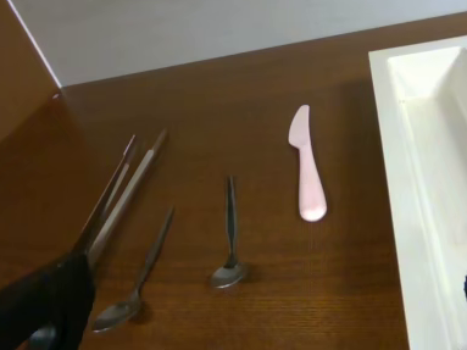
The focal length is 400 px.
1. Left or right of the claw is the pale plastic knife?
right
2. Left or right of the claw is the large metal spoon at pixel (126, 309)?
left
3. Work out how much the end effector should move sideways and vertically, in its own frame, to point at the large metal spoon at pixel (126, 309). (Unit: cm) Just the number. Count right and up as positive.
-11.2, -16.7
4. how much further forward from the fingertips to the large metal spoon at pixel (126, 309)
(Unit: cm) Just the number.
12.7
